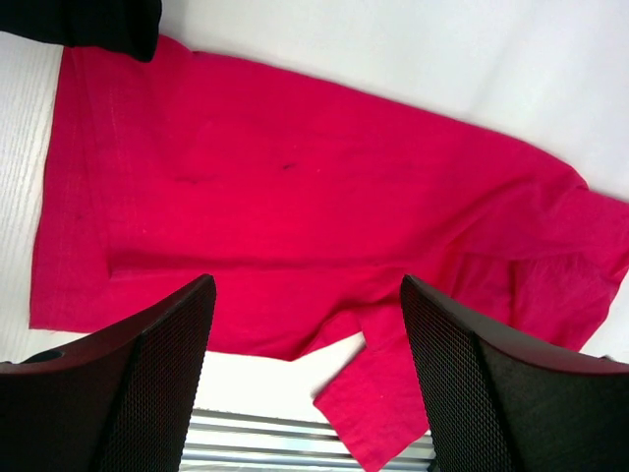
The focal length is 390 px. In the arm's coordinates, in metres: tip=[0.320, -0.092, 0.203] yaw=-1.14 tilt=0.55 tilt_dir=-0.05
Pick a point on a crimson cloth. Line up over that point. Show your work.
Crimson cloth: at (307, 191)
Spot straight below the gripper: (245, 175)
Offset right in the image ≈ 0.052 m
Offset up in the image ≈ -0.017 m
Image right, in the arm's axes = (cos(yaw), sin(yaw)) = (cos(-1.14), sin(-1.14)) = (0.418, -0.909)
Image up, in the arm's axes = (-sin(yaw), cos(yaw)) = (0.909, 0.418)
Move = offset right × image right + offset up × image up = 0.052 × (0.418, -0.909) + (-0.017) × (0.909, 0.418) = (0.006, -0.054) m
New position = tip + move = (0.320, -0.092) + (0.006, -0.054) = (0.326, -0.146) m
Distance to move = √(0.006² + (-0.054)²) = 0.054 m
Lined up already (within 0.02 m)? 0.054 ≥ 0.02, so no
